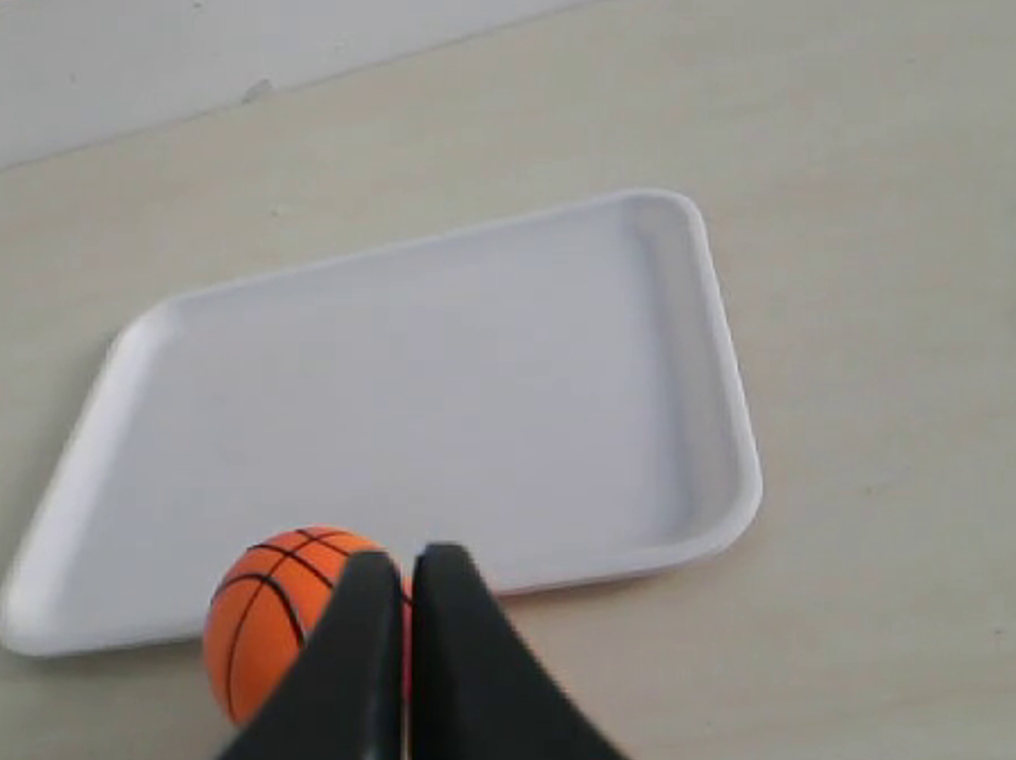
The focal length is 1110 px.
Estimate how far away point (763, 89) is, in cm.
50.7
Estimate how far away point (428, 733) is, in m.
0.09
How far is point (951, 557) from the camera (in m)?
0.30
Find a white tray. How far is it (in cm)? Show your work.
Pixel: (514, 390)
Edge pixels: (35, 521), (734, 359)
Size in the image = √((734 − 35)² + (521 − 359)²) = 718 px
Physical size ≈ 26.5 cm
Depth = focal length × physical size ÷ size in the image = 1110 × 26.5 ÷ 718 = 41.0 cm
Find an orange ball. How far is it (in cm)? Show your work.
Pixel: (268, 602)
Edge pixels: (211, 683), (328, 528)
Size in the image = √((328 − 211)² + (683 − 528)²) = 194 px
Physical size ≈ 5.0 cm
Depth = focal length × physical size ÷ size in the image = 1110 × 5.0 ÷ 194 = 28.6 cm
